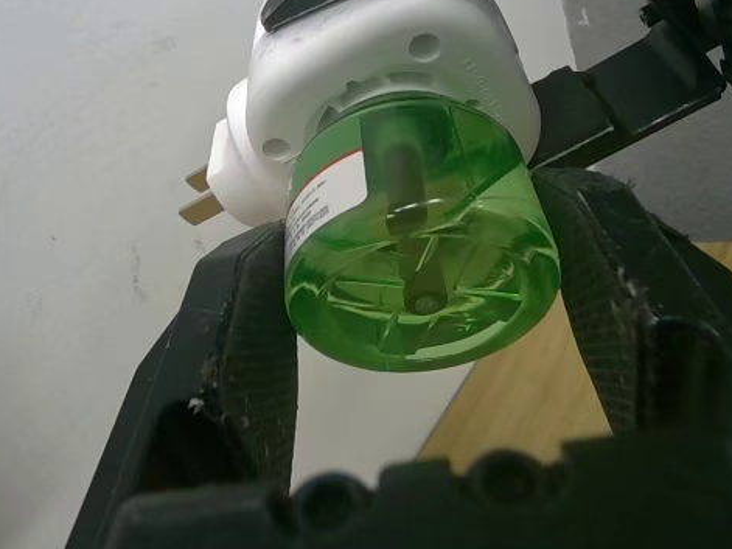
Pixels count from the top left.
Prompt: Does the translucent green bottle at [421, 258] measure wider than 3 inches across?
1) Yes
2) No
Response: 2)

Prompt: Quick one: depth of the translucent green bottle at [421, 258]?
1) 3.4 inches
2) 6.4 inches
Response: 1)

